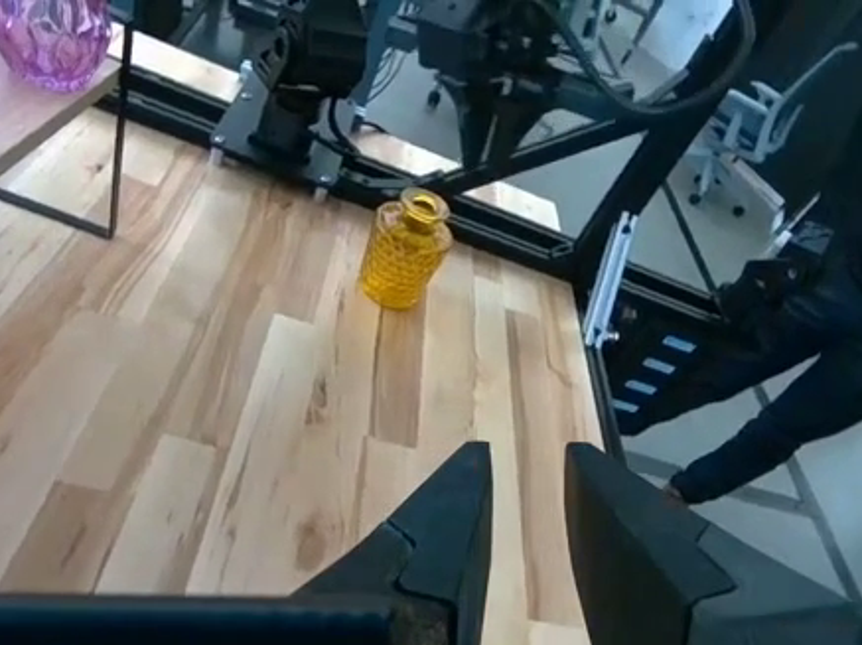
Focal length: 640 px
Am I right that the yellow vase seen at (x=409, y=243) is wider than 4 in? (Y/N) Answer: N.
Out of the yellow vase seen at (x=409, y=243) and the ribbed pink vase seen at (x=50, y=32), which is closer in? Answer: ribbed pink vase
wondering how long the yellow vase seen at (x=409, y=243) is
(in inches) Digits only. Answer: 4.2
